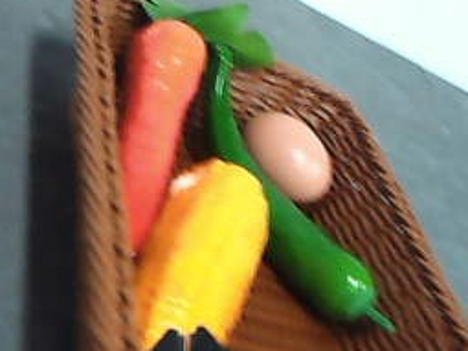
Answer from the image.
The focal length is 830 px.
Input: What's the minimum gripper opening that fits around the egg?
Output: Around 57 mm, I'd say.
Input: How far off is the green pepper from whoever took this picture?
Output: Depth: 409 mm.
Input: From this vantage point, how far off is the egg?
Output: Somewhere near 459 mm.
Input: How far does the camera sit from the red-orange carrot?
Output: I'd say 386 mm.
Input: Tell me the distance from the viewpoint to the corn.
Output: The depth is 319 mm.
